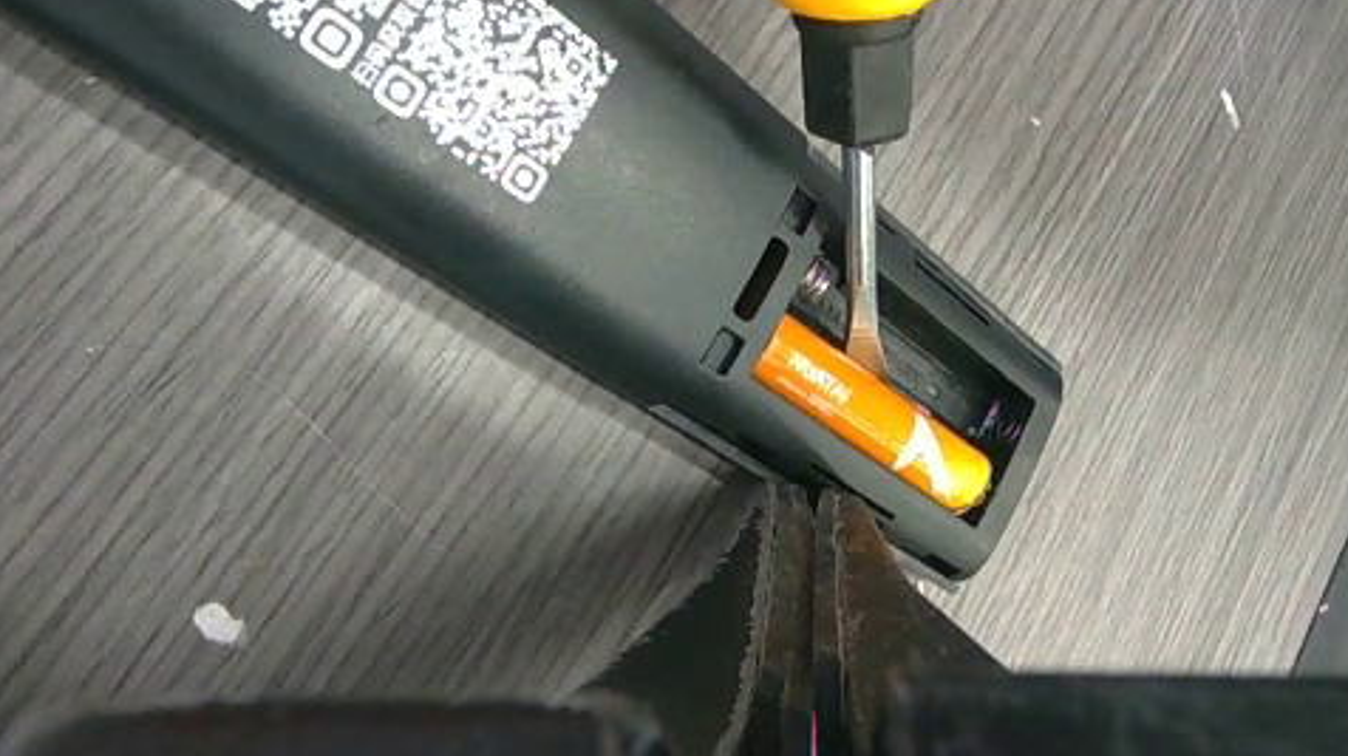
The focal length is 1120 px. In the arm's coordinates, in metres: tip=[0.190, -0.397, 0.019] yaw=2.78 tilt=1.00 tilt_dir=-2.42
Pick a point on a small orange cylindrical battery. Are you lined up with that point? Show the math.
Small orange cylindrical battery: at (802, 369)
Spot straight below the gripper: (780, 506)
Error right in the image: about -0.006 m
Error up in the image: about 0.019 m
Image right, in the arm's axes = (cos(yaw), sin(yaw)) = (cos(2.78), sin(2.78)) = (-0.935, 0.354)
Image up, in the arm's axes = (-sin(yaw), cos(yaw)) = (-0.354, -0.935)
Move = error right * image right + error up * image up = -0.006 * (-0.935, 0.354) + 0.019 * (-0.354, -0.935) = (-0.001, -0.020) m
New position = tip + move = (0.190, -0.397) + (-0.001, -0.020) = (0.189, -0.417) m
Length of the move = sqrt((-0.001)^2 + (-0.020)^2) = 0.02002 m
Lined up (within 0.02 m)? 0.02002 >= 0.02, so no
